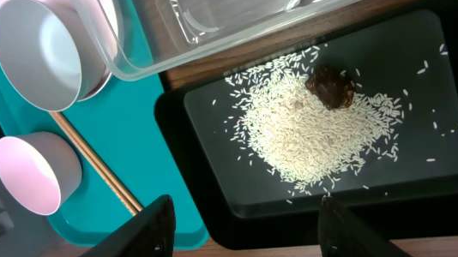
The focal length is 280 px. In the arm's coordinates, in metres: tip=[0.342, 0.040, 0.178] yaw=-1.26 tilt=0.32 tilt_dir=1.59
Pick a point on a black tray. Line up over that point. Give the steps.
Black tray: pixel (450, 197)
Spot straight below the gripper: (305, 85)
Error right in the image ≈ 0.137 m
Error up in the image ≈ -0.093 m
Image right, in the arm's axes = (cos(yaw), sin(yaw)) = (cos(-1.26), sin(-1.26)) = (0.306, -0.952)
Image up, in the arm's axes = (-sin(yaw), cos(yaw)) = (0.952, 0.306)
Move = error right × image right + error up × image up = 0.137 × (0.306, -0.952) + (-0.093) × (0.952, 0.306) = (-0.047, -0.159) m
Target = tip + move = (0.342, 0.040) + (-0.047, -0.159) = (0.295, -0.119) m
Distance to move = √((-0.047)² + (-0.159)²) = 0.166 m
Lined up to begin with (within 0.02 m)? 0.166 ≥ 0.02, so no
